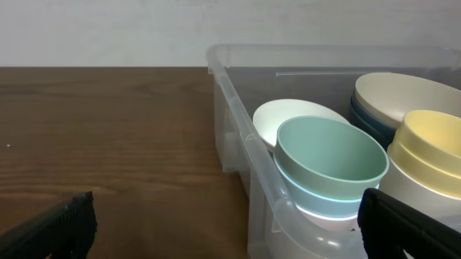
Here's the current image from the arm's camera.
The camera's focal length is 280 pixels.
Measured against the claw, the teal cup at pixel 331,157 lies right.
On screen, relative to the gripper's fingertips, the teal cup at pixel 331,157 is higher.
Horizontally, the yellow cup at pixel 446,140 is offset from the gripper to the right.
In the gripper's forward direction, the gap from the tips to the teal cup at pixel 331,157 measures 12 cm.
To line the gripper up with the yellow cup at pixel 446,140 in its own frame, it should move 21 cm to the right and 7 cm down.
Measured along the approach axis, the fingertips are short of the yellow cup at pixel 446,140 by 14 cm.
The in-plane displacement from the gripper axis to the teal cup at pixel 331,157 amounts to 9 cm to the right and 7 cm down.
